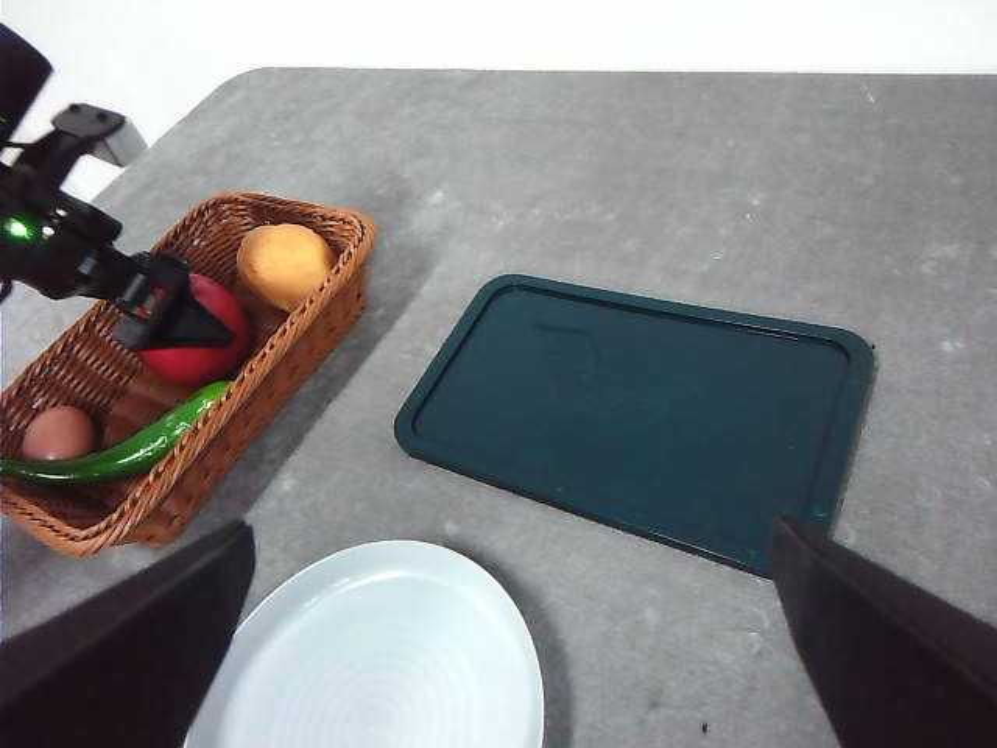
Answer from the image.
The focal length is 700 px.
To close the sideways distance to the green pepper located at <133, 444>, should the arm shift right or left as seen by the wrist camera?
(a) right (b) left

(b) left

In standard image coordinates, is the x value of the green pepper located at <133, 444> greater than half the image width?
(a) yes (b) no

(b) no

